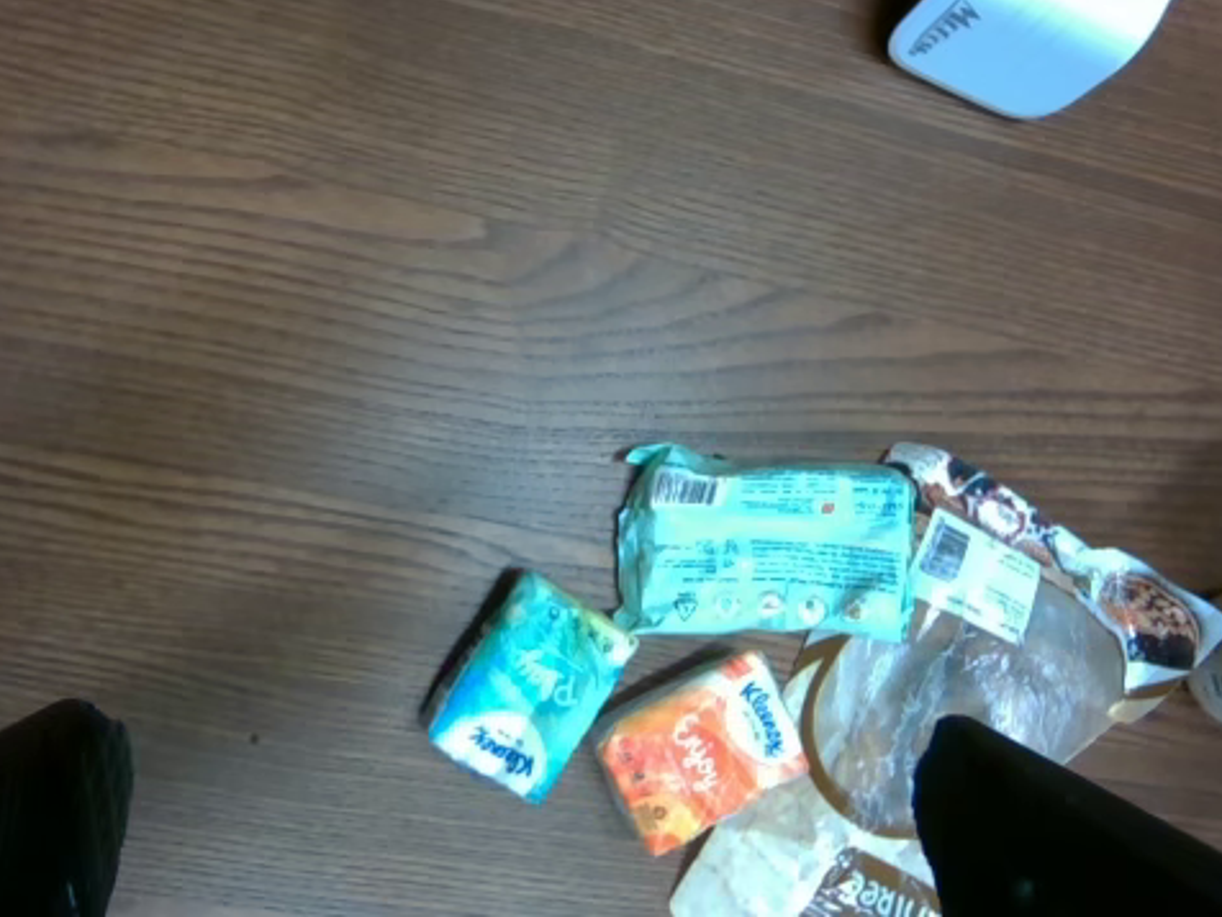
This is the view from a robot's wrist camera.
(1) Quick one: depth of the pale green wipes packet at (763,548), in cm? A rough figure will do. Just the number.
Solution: 33
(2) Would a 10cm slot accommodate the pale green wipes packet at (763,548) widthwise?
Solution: Yes.
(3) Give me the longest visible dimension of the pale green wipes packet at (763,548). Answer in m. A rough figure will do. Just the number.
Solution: 0.12
